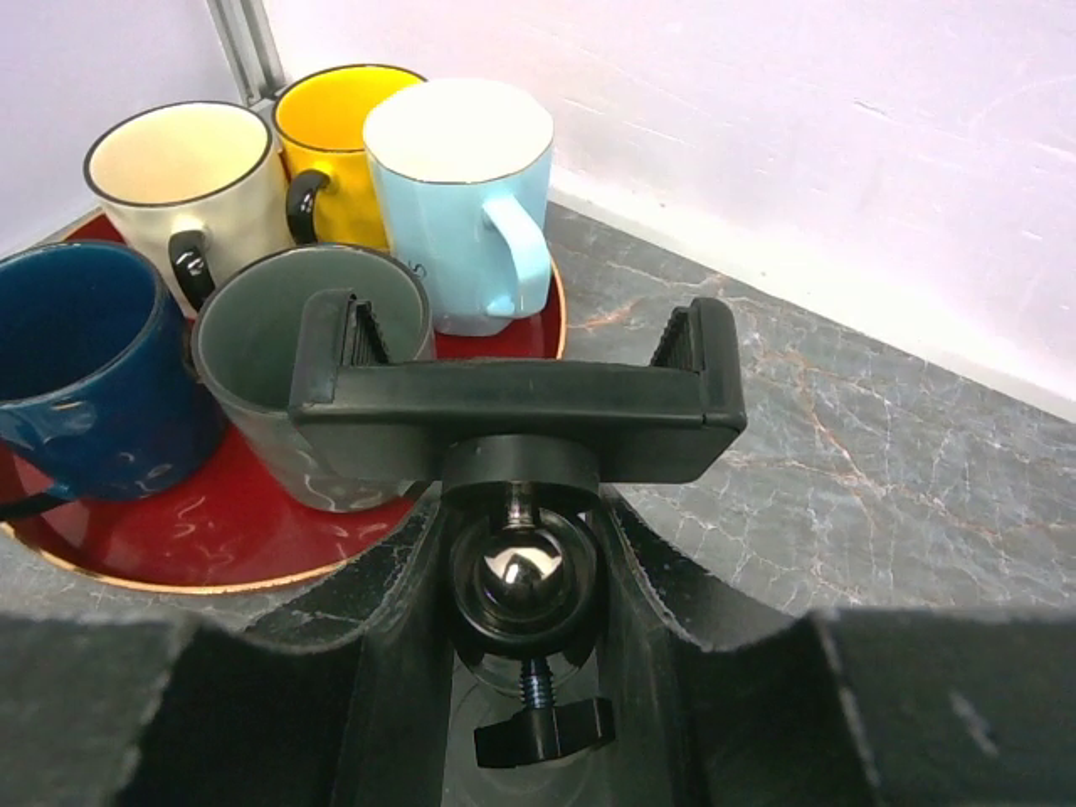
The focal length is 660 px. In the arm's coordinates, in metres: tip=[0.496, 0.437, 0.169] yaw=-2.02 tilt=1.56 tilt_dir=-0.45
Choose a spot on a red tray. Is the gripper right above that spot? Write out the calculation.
Red tray: at (222, 533)
Spot straight below the gripper: (519, 686)
Gap right in the image: about -0.133 m
Gap up in the image: about 0.064 m
Image right, in the arm's axes = (cos(yaw), sin(yaw)) = (cos(-2.02), sin(-2.02)) = (-0.434, -0.901)
Image up, in the arm's axes = (-sin(yaw), cos(yaw)) = (0.901, -0.434)
Move = gap right * image right + gap up * image up = -0.133 * (-0.434, -0.901) + 0.064 * (0.901, -0.434) = (0.115, 0.092) m
New position = tip + move = (0.496, 0.437) + (0.115, 0.092) = (0.611, 0.529) m
Length of the move = sqrt(0.115^2 + 0.092^2) = 0.147 m
Lined up (within 0.02 m)? 0.147 >= 0.02, so no
